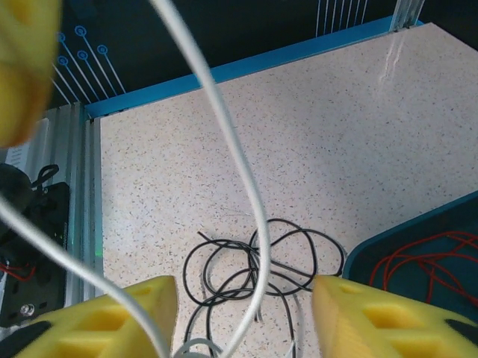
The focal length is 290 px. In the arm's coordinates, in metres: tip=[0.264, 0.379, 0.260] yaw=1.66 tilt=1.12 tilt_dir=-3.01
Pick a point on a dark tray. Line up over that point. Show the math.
Dark tray: pixel (457, 215)
Where the gripper would land: below the picture
Error right in the picture ≈ 0.215 m
Error up in the picture ≈ 0.131 m
Picture right, in the arm's axes = (cos(yaw), sin(yaw)) = (cos(1.66), sin(1.66)) = (-0.089, 0.996)
Picture up, in the arm's axes = (-sin(yaw), cos(yaw)) = (-0.996, -0.089)
Move = error right · picture right + error up · picture up = 0.215 · (-0.089, 0.996) + 0.131 · (-0.996, -0.089) = (-0.150, 0.202) m
Target = tip + move = (0.264, 0.379) + (-0.150, 0.202) = (0.114, 0.581) m
Distance to move = √((-0.150)² + 0.202²) = 0.252 m
Already lined up (within 0.02 m)? 0.252 ≥ 0.02, so no
